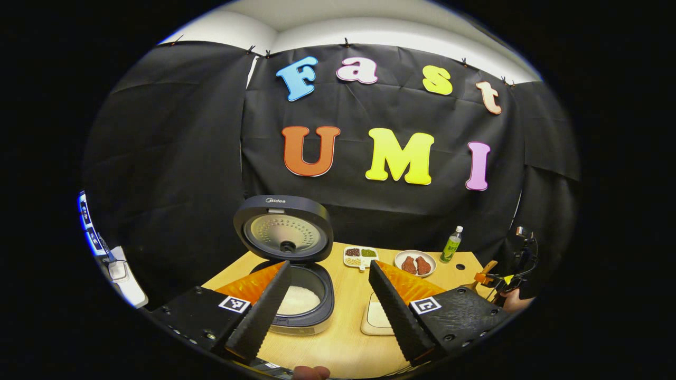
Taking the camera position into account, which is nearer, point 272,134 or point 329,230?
point 329,230

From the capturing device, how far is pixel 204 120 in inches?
22.30

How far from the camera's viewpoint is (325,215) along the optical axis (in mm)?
316

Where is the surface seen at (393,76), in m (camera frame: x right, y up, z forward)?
(0.294, 0.685, 0.649)

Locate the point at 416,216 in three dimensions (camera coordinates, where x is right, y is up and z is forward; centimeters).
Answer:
(40.8, -14.2, 78.5)

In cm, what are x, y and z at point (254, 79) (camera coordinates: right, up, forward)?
(-50.7, 77.9, 72.2)

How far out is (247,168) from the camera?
2.835 feet

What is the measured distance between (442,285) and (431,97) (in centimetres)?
96.0

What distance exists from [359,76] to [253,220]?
874 mm

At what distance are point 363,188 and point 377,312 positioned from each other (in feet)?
2.039

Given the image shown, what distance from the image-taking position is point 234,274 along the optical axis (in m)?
0.448

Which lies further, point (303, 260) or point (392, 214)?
point (392, 214)

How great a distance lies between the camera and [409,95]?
661 millimetres

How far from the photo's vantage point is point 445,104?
635 mm

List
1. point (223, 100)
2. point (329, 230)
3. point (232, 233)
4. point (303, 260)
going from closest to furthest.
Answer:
point (329, 230)
point (303, 260)
point (223, 100)
point (232, 233)

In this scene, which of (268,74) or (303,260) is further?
(268,74)

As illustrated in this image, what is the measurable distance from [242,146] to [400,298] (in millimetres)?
1017

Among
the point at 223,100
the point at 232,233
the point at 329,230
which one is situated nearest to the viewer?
the point at 329,230

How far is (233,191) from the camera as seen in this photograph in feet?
2.690

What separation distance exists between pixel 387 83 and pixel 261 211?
86.8cm

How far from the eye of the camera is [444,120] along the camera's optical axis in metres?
0.665

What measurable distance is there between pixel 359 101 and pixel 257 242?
810 millimetres

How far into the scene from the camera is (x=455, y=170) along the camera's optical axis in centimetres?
69.3
